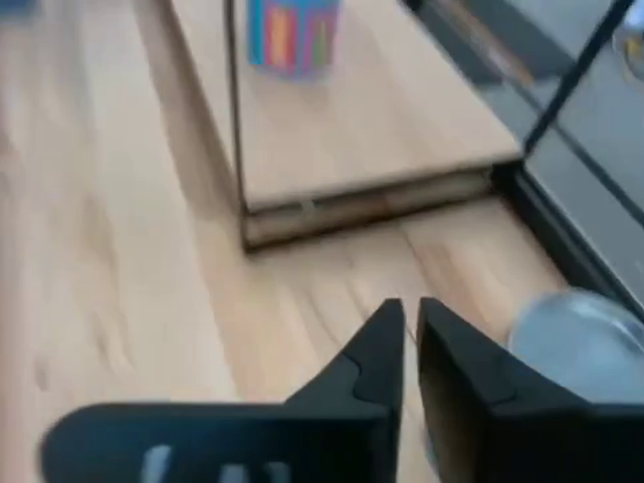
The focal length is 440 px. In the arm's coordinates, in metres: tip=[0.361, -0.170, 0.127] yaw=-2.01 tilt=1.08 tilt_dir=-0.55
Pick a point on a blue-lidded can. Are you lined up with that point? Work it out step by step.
Blue-lidded can: pixel (290, 24)
Where the gripper would land if lowered straight down: (338, 459)
Gap right in the picture ≈ -0.056 m
Gap up in the picture ≈ 0.234 m
Picture right, in the arm's axes = (cos(yaw), sin(yaw)) = (cos(-2.01), sin(-2.01)) = (-0.425, -0.905)
Picture up, in the arm's axes = (-sin(yaw), cos(yaw)) = (0.905, -0.425)
Move = gap right * picture right + gap up * picture up = -0.056 * (-0.425, -0.905) + 0.234 * (0.905, -0.425) = (0.236, -0.049) m
Target = tip + move = (0.361, -0.170) + (0.236, -0.049) = (0.597, -0.219) m
Distance to move = sqrt(0.236^2 + (-0.049)^2) = 0.241 m
Lined up (within 0.02 m)? 0.241 >= 0.02, so no
